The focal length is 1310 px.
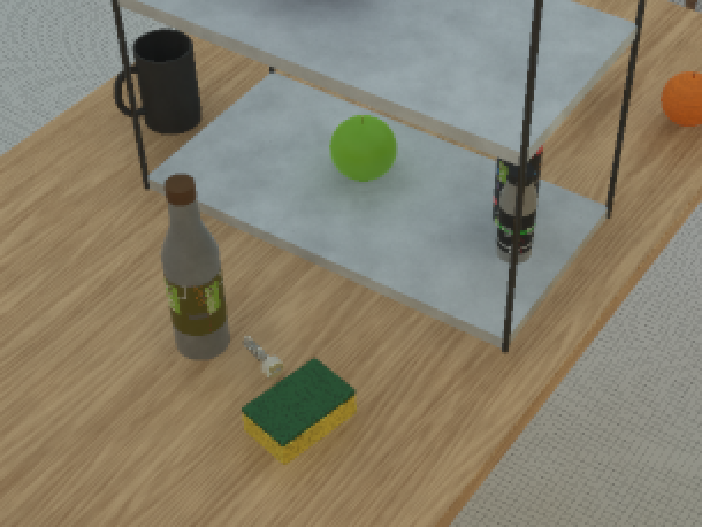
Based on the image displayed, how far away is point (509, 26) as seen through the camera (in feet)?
4.624

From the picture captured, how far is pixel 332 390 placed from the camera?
1.369 metres

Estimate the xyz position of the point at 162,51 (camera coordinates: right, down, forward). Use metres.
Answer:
(-0.244, -0.276, 1.731)

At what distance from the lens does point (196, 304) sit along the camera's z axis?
1.392m

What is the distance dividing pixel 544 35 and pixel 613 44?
0.245 feet

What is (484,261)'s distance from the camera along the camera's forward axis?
153.2cm

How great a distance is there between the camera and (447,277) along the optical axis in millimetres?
1514

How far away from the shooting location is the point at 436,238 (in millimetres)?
1562

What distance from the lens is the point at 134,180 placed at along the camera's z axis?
167.2cm

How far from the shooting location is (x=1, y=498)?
132.8 centimetres

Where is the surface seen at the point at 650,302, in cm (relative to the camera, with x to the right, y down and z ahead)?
(60.1, 7.8, 258.4)

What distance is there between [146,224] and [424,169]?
351 millimetres

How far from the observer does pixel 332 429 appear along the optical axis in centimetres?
137.5

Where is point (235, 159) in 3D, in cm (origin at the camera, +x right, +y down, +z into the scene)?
(-14.4, -13.1, 167.2)
